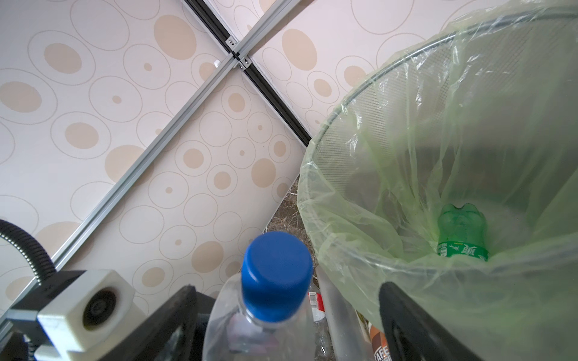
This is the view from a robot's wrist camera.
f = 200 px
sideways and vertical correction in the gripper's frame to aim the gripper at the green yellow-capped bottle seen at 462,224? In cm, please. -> It's 27.1cm right and 11.2cm down in the gripper's frame.
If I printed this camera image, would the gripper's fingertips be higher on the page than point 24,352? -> Yes.
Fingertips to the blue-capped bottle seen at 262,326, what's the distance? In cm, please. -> roughly 1.7cm
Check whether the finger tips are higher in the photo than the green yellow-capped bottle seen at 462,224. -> No.
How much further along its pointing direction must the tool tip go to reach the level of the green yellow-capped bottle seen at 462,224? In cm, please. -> About 18.3cm along the axis.
